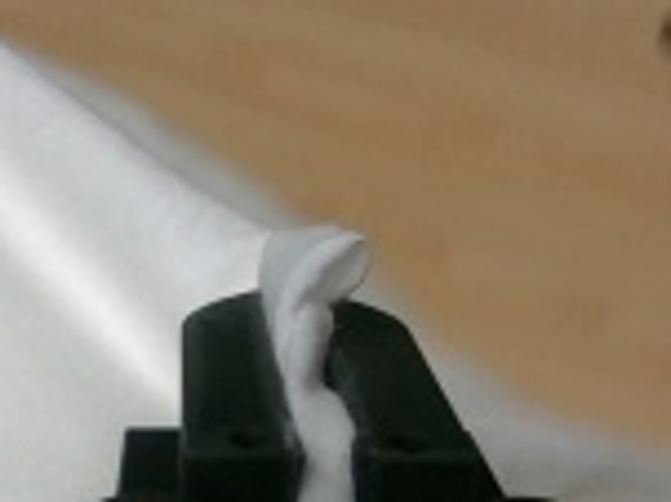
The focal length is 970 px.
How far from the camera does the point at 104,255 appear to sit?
5.32 inches

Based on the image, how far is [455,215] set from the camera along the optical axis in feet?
1.049

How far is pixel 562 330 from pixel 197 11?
0.244 meters

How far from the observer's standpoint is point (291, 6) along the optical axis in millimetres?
439

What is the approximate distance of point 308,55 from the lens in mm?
406

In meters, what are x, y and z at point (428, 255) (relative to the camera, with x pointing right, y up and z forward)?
(0.027, -0.002, 0.305)

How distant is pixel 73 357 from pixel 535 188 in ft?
0.739

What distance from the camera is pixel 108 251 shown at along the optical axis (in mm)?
135

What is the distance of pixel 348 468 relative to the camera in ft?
0.270

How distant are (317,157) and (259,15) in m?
0.116

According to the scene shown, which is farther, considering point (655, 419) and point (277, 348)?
point (655, 419)

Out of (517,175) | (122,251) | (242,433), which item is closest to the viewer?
(242,433)

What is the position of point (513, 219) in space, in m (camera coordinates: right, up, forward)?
(0.054, 0.009, 0.317)

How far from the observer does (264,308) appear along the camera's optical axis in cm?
10.9

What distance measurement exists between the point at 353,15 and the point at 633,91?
12.3 centimetres

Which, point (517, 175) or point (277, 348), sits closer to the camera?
point (277, 348)

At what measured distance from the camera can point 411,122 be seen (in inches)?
14.30

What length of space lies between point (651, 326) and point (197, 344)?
0.685ft

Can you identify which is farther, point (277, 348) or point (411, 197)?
point (411, 197)

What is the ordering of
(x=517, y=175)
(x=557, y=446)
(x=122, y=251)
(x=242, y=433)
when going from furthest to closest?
(x=517, y=175), (x=557, y=446), (x=122, y=251), (x=242, y=433)

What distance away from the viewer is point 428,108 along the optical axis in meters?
0.370

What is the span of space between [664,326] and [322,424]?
0.211 meters

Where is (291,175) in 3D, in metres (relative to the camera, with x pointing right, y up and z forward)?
(-0.016, 0.026, 0.341)
